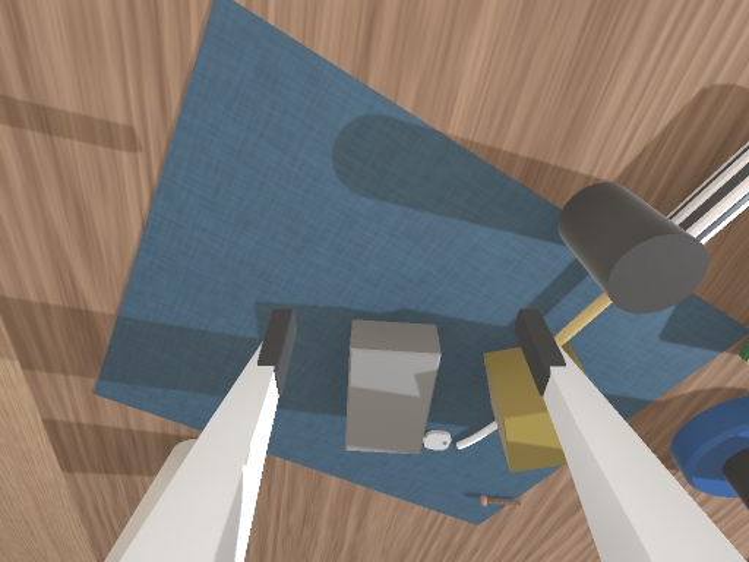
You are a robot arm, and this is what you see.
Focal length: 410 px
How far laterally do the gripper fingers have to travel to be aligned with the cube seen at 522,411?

Best guess: 6.6 cm to the right.

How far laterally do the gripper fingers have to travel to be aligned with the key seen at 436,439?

Best guess: 3.4 cm to the right.

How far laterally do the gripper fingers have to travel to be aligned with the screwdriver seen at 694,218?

Best guess: 13.6 cm to the right.

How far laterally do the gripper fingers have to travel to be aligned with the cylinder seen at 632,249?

Best guess: 8.6 cm to the right.

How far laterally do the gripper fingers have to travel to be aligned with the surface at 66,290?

Best guess: 18.8 cm to the left.

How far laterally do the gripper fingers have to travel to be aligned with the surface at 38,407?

Best guess: 24.9 cm to the left.

